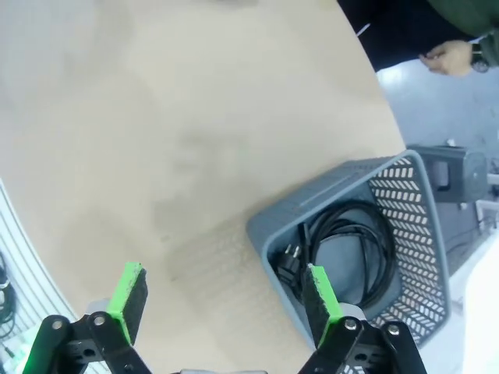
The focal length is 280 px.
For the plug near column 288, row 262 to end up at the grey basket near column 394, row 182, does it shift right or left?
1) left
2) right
2
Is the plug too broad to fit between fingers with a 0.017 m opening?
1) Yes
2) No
1
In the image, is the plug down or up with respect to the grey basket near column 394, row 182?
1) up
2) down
2
